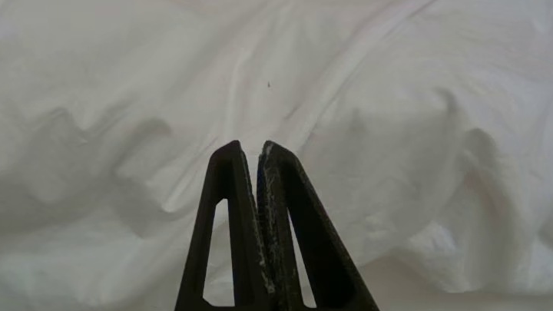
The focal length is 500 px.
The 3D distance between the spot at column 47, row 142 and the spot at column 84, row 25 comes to 8.4 cm.
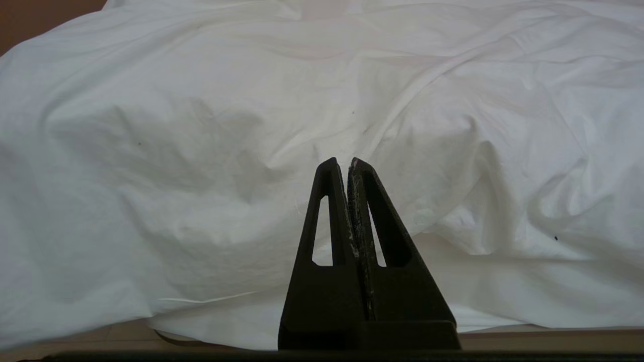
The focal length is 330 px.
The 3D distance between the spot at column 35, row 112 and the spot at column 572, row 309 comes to 60.0 cm.
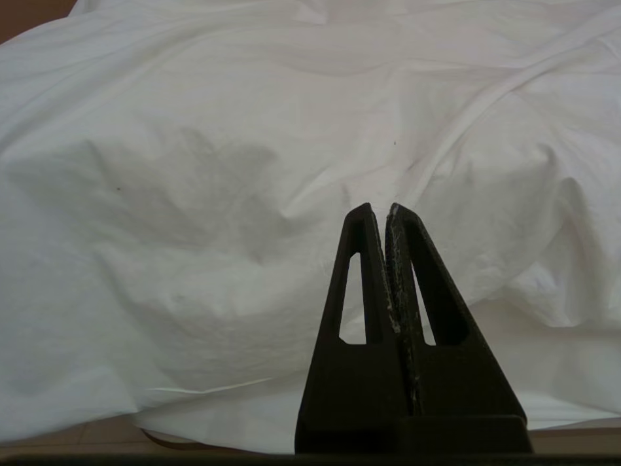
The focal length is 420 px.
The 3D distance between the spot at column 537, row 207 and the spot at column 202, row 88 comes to 26.7 cm.
